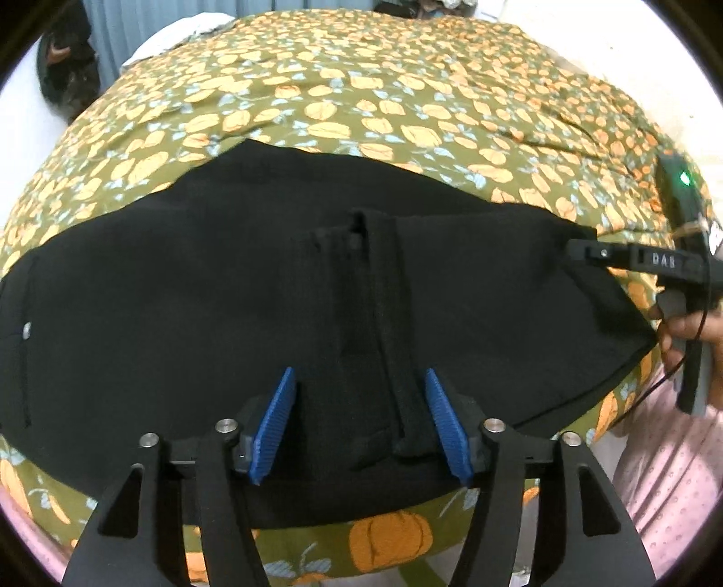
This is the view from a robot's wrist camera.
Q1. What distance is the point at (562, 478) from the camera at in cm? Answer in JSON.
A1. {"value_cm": 4.9}

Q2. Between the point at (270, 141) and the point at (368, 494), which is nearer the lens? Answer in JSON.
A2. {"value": "point at (368, 494)"}

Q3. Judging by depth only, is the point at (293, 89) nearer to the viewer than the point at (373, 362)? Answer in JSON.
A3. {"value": false}

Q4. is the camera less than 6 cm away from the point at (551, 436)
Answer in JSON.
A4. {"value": false}

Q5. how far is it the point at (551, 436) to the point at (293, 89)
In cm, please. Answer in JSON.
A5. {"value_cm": 44.8}

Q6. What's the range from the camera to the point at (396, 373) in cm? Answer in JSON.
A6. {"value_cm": 13.2}

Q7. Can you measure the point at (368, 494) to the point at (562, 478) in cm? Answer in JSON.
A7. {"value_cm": 9.0}

